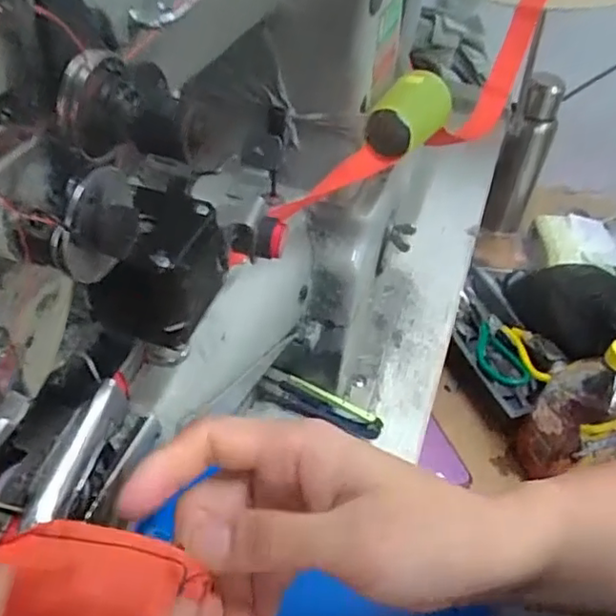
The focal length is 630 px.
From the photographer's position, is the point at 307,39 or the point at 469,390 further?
the point at 469,390

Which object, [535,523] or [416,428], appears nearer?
[535,523]

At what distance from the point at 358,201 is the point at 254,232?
0.545ft

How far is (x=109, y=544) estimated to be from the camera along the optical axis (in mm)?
219

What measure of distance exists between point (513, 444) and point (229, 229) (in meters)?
0.641

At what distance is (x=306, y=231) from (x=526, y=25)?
373 mm

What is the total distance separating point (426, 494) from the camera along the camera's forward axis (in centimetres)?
24.0

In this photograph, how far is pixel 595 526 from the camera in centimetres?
29.1

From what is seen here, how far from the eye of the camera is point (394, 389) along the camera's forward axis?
20.90 inches

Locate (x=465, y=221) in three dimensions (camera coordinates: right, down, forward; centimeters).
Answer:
(18.3, -10.0, 73.2)

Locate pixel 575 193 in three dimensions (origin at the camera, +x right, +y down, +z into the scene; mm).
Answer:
(549, -236, 1296)

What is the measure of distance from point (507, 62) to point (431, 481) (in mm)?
493

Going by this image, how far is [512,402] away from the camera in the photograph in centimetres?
83.3

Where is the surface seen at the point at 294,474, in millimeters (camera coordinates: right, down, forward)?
(-5, 64, 244)

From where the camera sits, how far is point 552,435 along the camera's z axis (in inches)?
27.86

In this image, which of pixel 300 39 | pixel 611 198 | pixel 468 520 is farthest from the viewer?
pixel 611 198

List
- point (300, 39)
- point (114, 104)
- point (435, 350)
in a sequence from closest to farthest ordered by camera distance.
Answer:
point (114, 104), point (300, 39), point (435, 350)

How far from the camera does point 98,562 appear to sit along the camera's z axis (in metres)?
0.216

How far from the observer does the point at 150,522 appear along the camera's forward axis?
240 mm

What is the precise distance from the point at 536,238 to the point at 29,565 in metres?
0.951

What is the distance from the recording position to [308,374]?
476 mm

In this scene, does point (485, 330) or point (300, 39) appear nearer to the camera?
point (300, 39)

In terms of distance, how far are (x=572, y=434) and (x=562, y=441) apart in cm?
1.6
